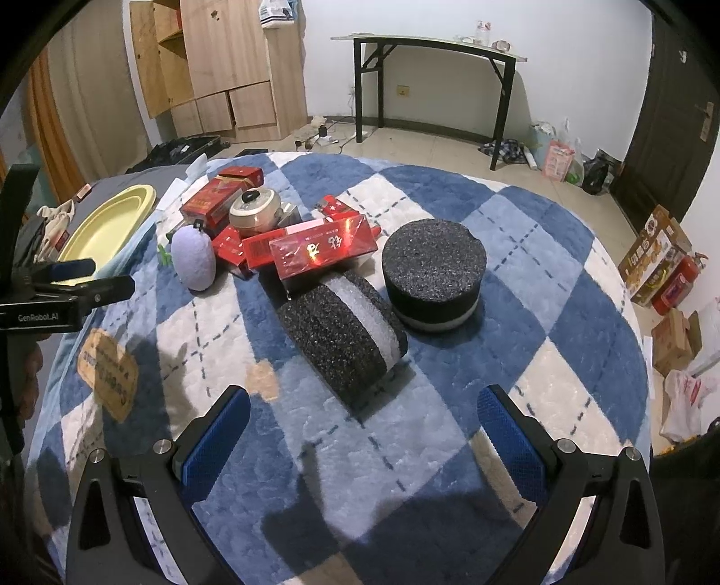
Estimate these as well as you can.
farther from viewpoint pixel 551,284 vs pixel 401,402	pixel 551,284
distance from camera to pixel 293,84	58 inches
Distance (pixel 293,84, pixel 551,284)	83 inches
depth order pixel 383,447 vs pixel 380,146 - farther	pixel 380,146
